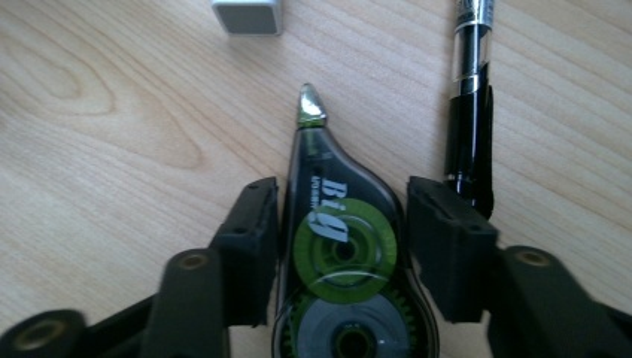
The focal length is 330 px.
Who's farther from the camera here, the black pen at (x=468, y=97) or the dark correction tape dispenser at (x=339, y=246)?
The black pen.

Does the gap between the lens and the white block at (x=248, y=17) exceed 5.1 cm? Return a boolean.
True

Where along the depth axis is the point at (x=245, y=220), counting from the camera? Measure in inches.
2.9 in.

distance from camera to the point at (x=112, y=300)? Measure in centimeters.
10.9 cm.

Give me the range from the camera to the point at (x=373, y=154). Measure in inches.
4.4 in.

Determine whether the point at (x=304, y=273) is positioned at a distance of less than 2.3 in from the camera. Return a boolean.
False

